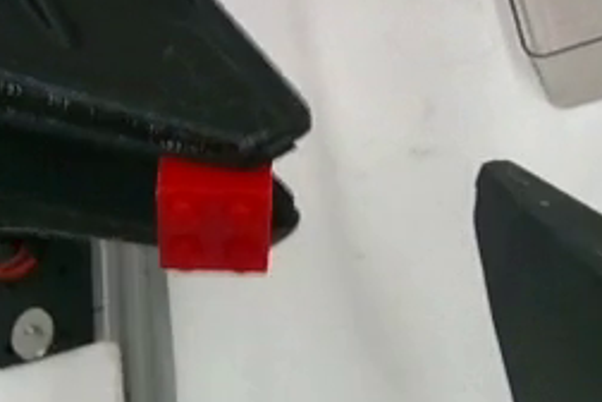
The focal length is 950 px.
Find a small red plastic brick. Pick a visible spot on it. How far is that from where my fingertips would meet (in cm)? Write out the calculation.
Where the fingertips would meet: pixel (205, 186), depth ≈ 14.9 cm
Small red plastic brick: pixel (213, 214), depth ≈ 13.3 cm
Ahead = object depth - fingertip depth = 13.3 - 14.9 = -1.6 cm
Right of the fingertips ≈ 0.2 cm
Down from the fingertips ≈ 0.2 cm
Total distance = √(ahead² + right² + down²) = √((-1.6)² + 0.2² + 0.2²) = 1.6 cm
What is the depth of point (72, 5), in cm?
14.5
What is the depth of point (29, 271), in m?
0.586
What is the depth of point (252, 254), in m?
0.136
